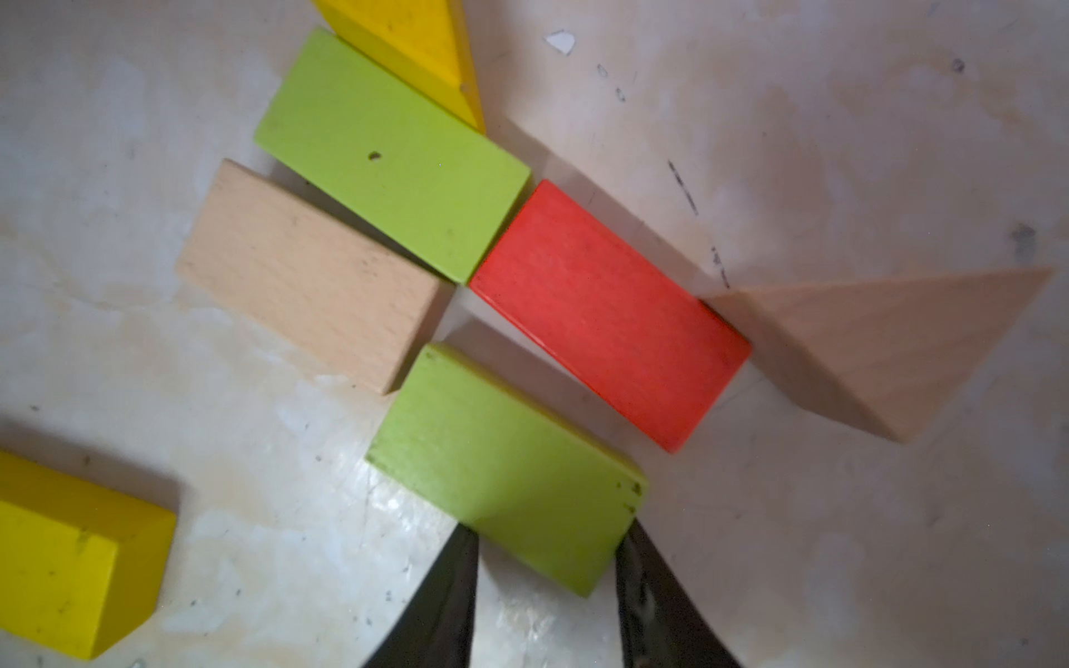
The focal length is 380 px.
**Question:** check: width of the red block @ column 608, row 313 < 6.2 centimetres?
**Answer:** Yes

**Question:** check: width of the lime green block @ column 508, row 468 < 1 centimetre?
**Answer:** No

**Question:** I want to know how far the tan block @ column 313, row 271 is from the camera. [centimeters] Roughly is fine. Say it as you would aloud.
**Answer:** Nine centimetres

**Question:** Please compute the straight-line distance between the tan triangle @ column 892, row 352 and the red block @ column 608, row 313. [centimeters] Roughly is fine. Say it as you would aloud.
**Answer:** Five centimetres

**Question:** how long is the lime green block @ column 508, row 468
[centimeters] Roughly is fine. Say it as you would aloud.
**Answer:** Six centimetres

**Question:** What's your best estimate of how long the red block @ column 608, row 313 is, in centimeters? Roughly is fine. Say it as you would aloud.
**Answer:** Six centimetres

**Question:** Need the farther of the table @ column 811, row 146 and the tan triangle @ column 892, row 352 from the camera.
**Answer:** The table

